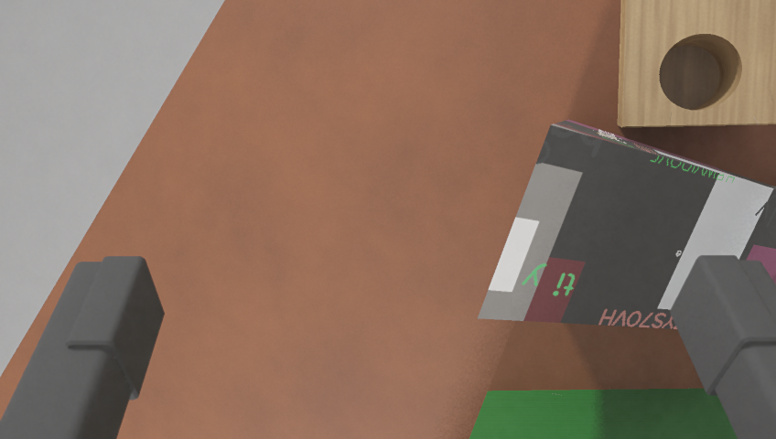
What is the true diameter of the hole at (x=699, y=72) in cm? 2.7 cm
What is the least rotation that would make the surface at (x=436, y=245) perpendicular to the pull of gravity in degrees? 0 deg
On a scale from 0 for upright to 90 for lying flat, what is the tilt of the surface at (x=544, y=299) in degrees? 43 deg
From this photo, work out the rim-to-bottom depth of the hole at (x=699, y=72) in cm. 4.3 cm
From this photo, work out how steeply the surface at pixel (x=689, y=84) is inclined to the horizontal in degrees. 0 deg
